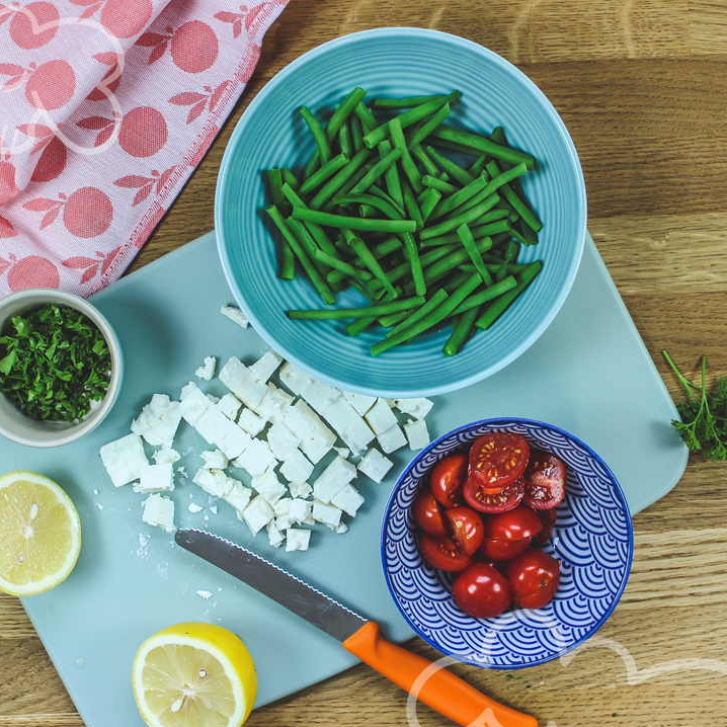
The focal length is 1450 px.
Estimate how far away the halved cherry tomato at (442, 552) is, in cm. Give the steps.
Endpoints: (421, 534), (462, 570)
Physical size ≈ 2.7 cm
Size in pixels = √((462 - 421)² + (570 - 534)²) = 55 px
Depth = focal length · physical size / size in pixels = 1450 · 2.7 / 55 = 71.2 cm
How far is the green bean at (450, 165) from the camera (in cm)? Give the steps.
Endpoints: (427, 147), (471, 182)
Physical size ≈ 2.8 cm
Size in pixels = √((471 - 427)² + (182 - 147)²) = 56 px
Depth = focal length · physical size / size in pixels = 1450 · 2.8 / 56 = 72.5 cm
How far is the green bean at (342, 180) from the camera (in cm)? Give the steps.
Endpoints: (369, 149), (311, 208)
Physical size ≈ 4.0 cm
Size in pixels = √((369 - 311)² + (208 - 149)²) = 83 px
Depth = focal length · physical size / size in pixels = 1450 · 4.0 / 83 = 69.9 cm
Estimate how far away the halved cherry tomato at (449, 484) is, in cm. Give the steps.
Endpoints: (454, 454), (446, 507)
Physical size ≈ 2.7 cm
Size in pixels = √((454 - 446)² + (507 - 454)²) = 54 px
Depth = focal length · physical size / size in pixels = 1450 · 2.7 / 54 = 72.5 cm
